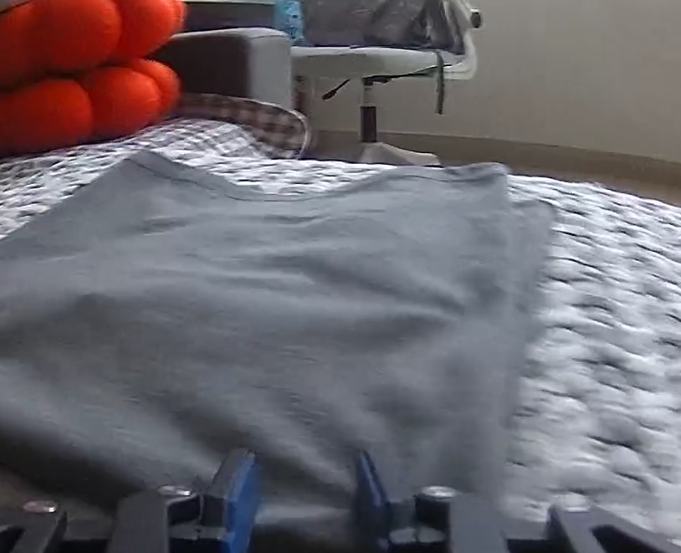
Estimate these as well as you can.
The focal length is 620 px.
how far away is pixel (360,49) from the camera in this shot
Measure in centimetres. 162.1 cm
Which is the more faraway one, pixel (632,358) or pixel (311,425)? pixel (632,358)
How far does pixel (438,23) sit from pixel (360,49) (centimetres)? 27.3 cm
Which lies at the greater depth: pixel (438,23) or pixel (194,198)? pixel (438,23)
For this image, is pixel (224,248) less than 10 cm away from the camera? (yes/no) no
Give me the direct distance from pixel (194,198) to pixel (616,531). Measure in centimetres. 35.1 cm
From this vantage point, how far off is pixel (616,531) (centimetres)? 7.6 cm
